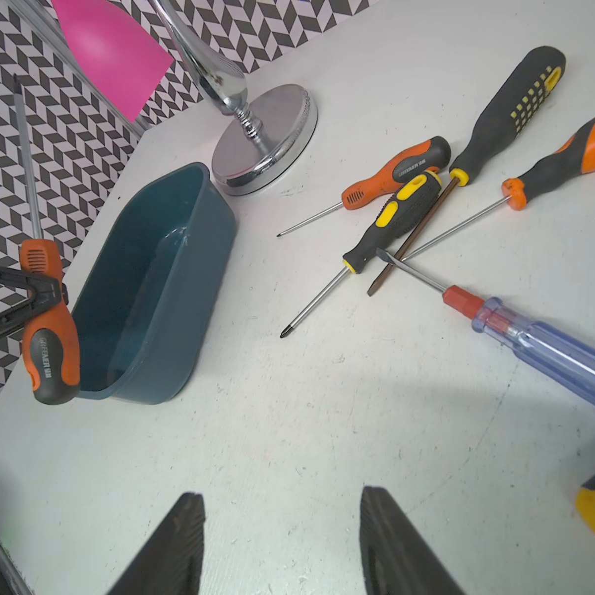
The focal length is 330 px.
fingertip distance (the dark teal storage box seen at (194, 219)) (mm): 248
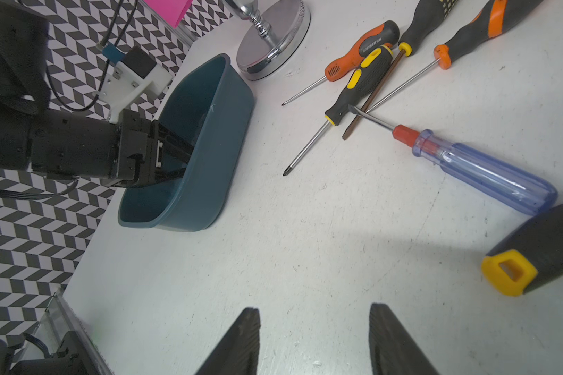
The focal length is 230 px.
fingertip distance (the orange-handled screwdriver seen at (385, 34)) (mm): 236
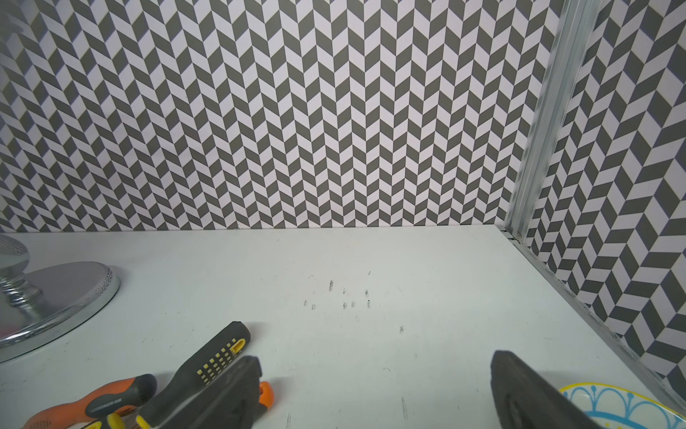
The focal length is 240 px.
fingertip distance (the screwdriver seen at (122, 395)) (mm): 241
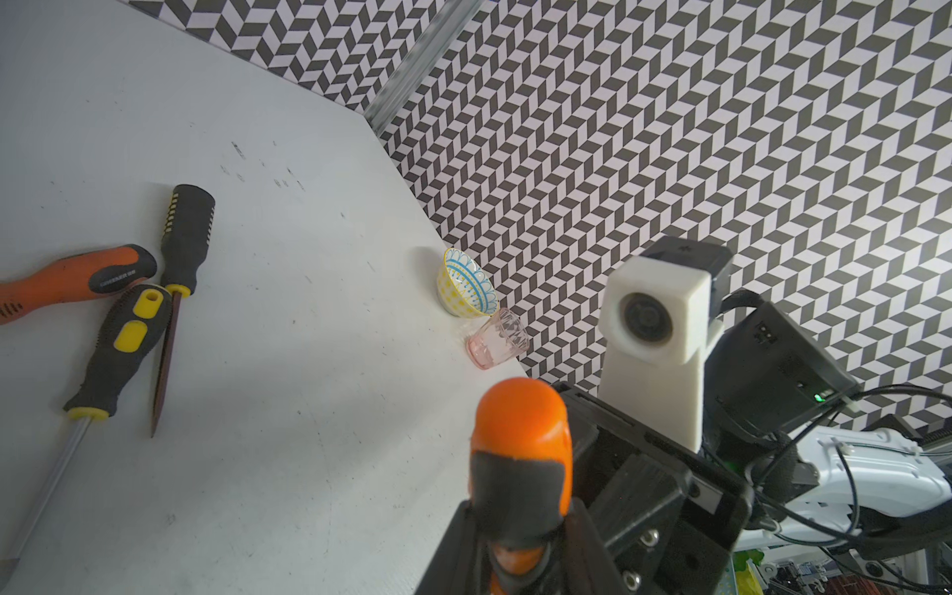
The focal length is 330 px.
fingertip distance (the black-and-yellow handle seen at (186, 236)) (mm): 309
